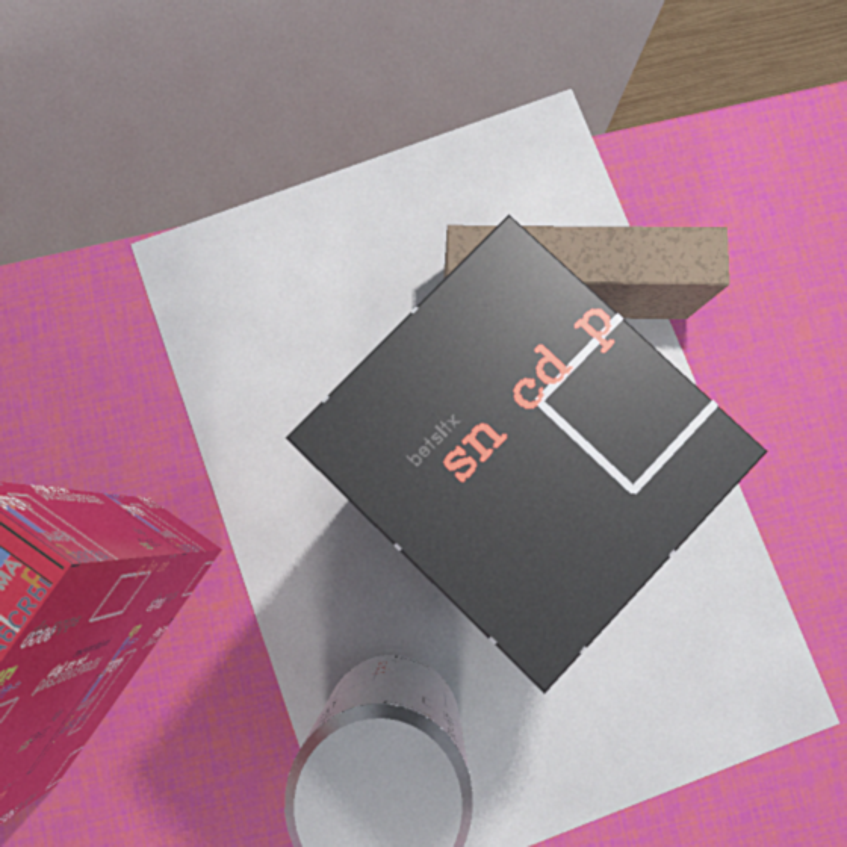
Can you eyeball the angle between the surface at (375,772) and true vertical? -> around 90 degrees
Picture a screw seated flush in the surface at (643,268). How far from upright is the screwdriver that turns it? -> around 0 degrees
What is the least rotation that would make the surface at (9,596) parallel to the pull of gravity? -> around 90 degrees
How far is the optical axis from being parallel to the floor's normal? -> around 8 degrees
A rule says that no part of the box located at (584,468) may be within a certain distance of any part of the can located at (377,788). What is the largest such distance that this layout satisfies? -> around 0.039 m
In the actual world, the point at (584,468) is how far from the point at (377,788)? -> around 0.153 m
